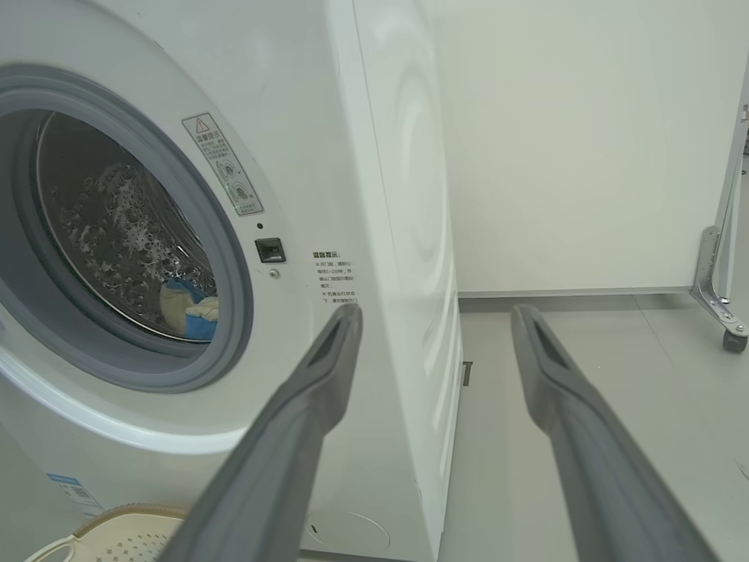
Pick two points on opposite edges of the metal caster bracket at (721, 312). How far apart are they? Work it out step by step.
True size ≈ 26.1 cm
Opposite edges: (700, 246), (733, 351)
Apparent size = √((733 - 700)² + (351 - 246)²) = 110 px
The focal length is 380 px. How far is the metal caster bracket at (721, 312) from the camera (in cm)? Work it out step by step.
Depth = focal length · true size / apparent size = 380 · 26.1 / 110 = 90.2 cm
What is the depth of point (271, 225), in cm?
30.3
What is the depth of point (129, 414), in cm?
45.9
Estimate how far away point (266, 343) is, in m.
0.369
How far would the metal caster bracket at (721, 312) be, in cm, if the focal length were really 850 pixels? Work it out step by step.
Depth = focal length · true size / apparent size = 850 · 26.1 / 110 = 201.7 cm
